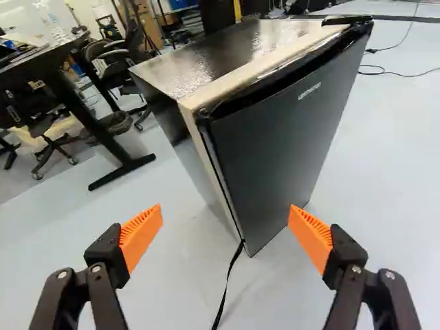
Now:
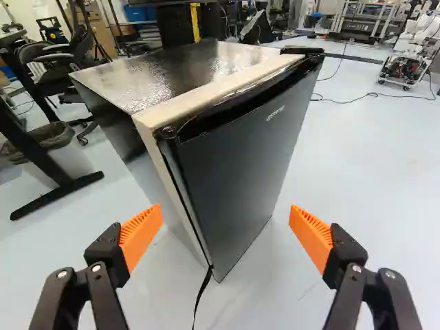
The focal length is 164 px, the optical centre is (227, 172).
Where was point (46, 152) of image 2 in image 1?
[112, 137]
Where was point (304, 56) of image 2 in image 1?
[348, 25]
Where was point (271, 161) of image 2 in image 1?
[307, 143]
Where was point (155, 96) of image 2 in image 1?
[195, 83]
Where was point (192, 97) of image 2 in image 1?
[226, 80]
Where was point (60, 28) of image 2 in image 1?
[115, 25]
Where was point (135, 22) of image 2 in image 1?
[178, 9]
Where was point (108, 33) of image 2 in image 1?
[155, 24]
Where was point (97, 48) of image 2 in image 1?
[147, 41]
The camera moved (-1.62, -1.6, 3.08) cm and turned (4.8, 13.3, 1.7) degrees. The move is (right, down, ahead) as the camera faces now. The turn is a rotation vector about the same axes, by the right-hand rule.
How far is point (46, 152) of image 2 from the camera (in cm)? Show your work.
Same point in image 1: (112, 137)
Lens distortion: too large to triangulate
Depth ≈ 90.4 cm
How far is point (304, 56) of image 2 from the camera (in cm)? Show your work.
Same point in image 1: (348, 25)
Lens distortion: too large to triangulate
Depth ≈ 40.0 cm
